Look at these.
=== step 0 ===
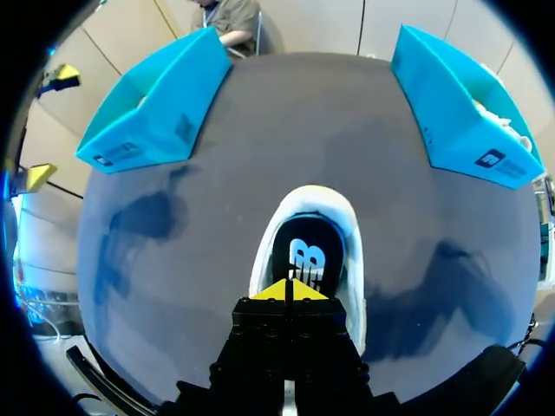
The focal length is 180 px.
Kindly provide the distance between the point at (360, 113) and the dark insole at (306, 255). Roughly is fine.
259 millimetres
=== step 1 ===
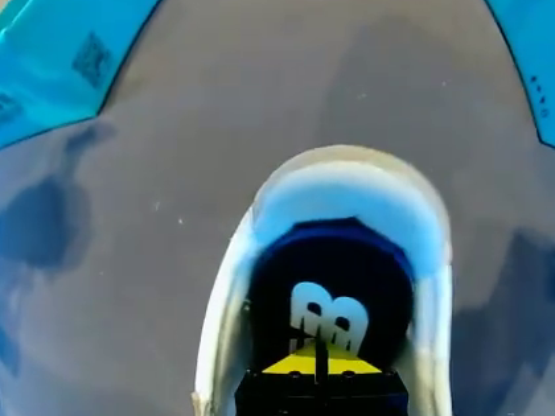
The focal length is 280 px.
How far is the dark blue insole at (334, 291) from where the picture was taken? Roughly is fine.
82 millimetres
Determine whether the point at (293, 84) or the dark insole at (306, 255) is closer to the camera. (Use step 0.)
the dark insole at (306, 255)
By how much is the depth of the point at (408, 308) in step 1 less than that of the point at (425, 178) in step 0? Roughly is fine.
148 millimetres
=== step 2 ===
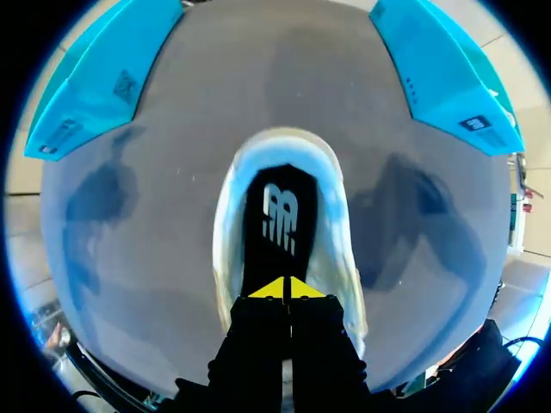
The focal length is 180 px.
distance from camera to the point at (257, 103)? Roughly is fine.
179 millimetres
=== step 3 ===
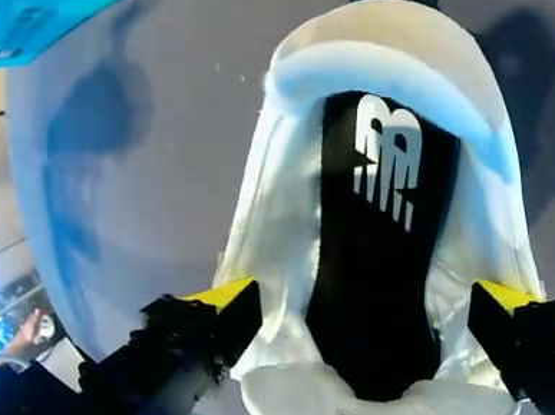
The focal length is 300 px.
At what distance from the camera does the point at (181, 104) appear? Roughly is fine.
206 millimetres
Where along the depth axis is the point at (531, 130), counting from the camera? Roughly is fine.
117 millimetres
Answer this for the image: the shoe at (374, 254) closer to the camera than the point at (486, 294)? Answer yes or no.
no
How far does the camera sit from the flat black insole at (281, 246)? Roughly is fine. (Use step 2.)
147 millimetres
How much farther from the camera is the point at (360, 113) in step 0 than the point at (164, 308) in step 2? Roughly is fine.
78 millimetres
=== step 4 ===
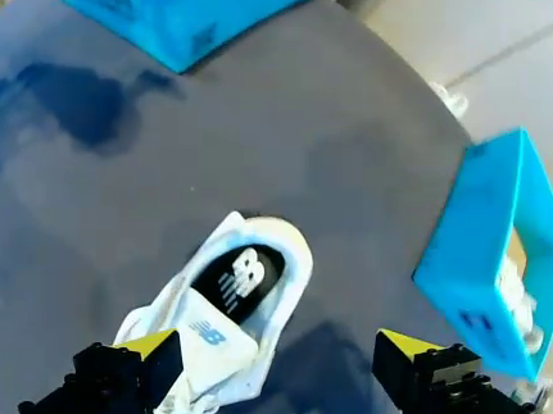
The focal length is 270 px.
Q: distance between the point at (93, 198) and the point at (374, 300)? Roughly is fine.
360 millimetres
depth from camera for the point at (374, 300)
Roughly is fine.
318 millimetres
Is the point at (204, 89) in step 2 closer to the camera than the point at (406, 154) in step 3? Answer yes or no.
no
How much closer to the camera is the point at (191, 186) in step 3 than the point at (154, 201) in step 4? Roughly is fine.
41 millimetres
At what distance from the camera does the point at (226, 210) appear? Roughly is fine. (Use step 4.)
287 millimetres
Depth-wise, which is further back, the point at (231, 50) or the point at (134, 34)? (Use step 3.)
the point at (134, 34)
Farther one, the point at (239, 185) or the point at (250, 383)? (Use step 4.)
the point at (239, 185)
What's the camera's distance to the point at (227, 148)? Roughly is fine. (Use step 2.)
179 millimetres
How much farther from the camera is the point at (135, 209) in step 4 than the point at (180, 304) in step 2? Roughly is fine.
75 millimetres
